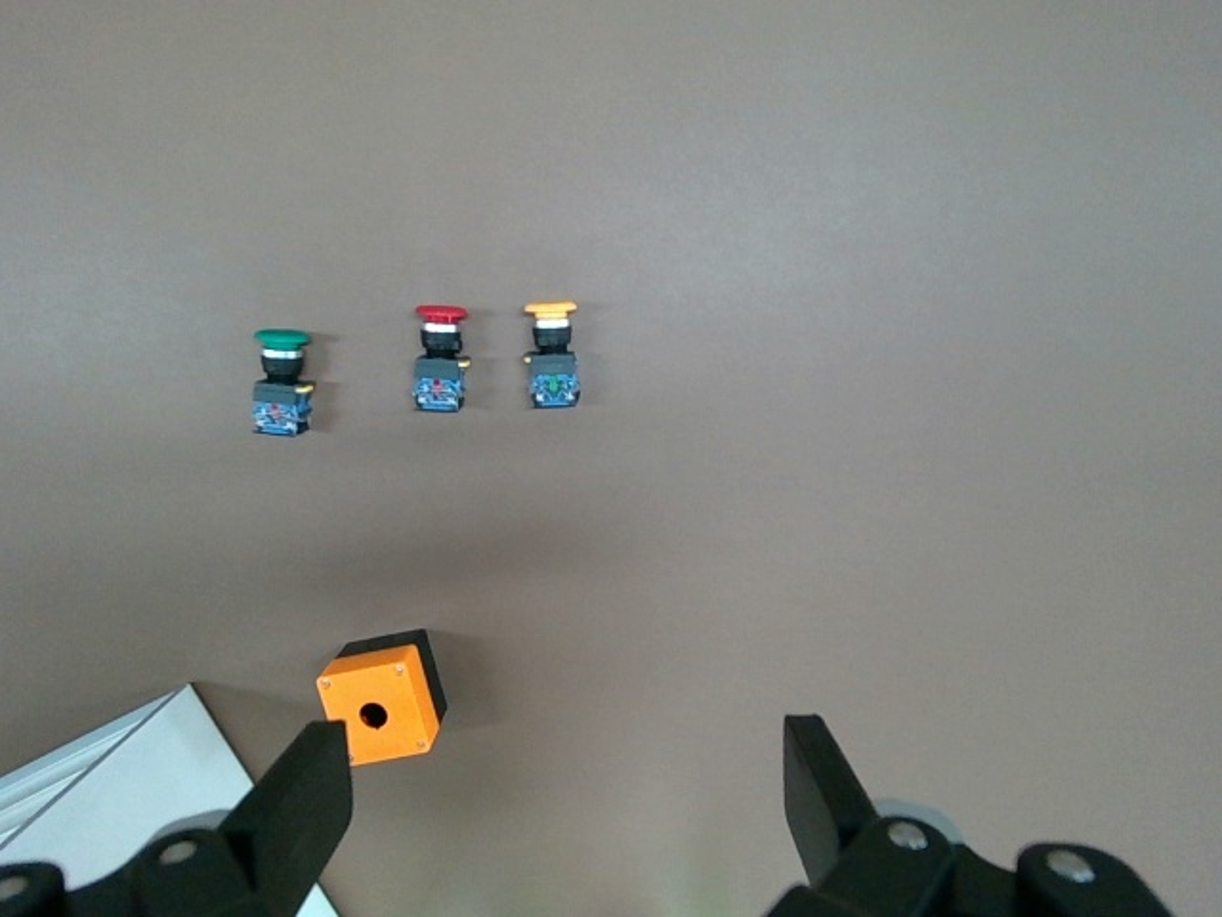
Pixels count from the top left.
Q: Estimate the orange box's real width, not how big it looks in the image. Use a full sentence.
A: The orange box measures 8.8 centimeters across.
